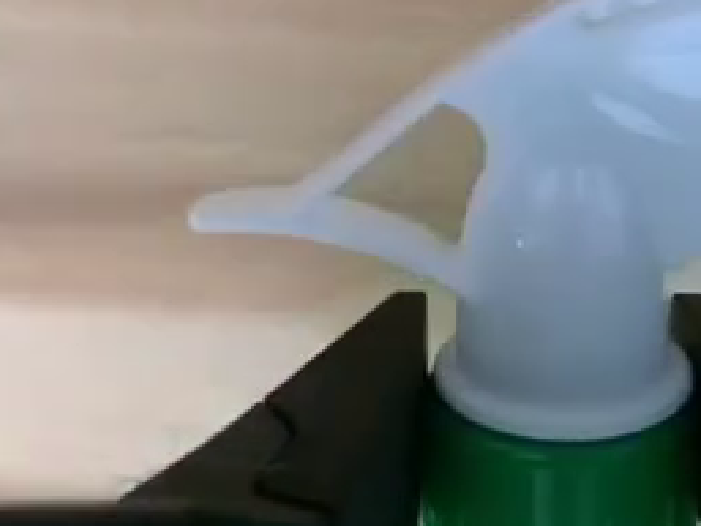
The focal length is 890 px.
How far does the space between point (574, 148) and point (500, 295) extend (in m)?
0.01

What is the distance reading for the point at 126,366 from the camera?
0.16 meters

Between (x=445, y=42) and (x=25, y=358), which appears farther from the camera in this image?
(x=25, y=358)

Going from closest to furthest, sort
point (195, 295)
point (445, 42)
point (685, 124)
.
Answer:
point (685, 124)
point (445, 42)
point (195, 295)

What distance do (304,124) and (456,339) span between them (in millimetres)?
55

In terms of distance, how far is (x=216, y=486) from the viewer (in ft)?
0.21

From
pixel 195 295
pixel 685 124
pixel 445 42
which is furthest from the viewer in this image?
pixel 195 295

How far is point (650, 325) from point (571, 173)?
0.66 inches

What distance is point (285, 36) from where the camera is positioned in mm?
124

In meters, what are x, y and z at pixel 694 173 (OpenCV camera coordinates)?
(0.032, -0.008, 0.078)

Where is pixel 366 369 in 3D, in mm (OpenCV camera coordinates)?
(2, 10, 84)

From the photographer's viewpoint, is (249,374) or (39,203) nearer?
(39,203)

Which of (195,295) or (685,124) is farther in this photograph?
(195,295)

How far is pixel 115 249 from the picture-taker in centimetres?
14.7

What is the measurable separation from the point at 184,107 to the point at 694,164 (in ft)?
0.26

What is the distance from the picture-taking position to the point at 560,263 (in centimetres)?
8.0

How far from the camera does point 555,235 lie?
0.08m

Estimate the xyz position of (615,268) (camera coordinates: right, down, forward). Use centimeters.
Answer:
(2.5, 0.1, 8.0)

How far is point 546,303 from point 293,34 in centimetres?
6.2

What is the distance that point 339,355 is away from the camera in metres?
0.09

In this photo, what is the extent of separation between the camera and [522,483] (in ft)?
0.27

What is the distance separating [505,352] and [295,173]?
6.3cm

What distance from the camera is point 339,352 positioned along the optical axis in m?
0.09
